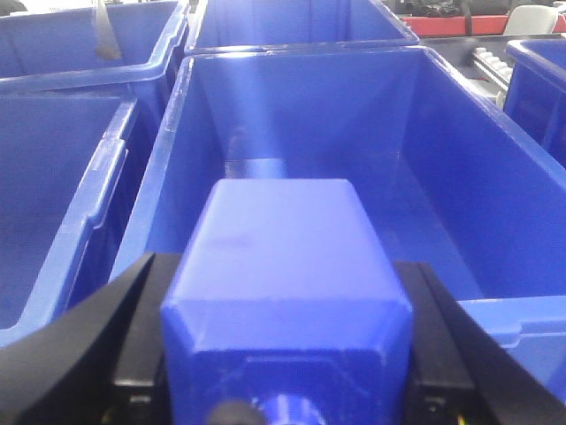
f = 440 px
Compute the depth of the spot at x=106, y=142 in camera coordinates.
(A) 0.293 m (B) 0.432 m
B

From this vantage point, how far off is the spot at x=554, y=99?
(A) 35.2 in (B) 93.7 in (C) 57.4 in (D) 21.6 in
D

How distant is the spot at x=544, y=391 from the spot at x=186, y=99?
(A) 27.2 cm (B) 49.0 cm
B

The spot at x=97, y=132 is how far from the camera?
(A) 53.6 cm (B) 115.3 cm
A

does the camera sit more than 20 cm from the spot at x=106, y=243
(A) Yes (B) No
A

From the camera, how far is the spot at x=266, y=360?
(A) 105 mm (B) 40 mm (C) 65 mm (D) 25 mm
C

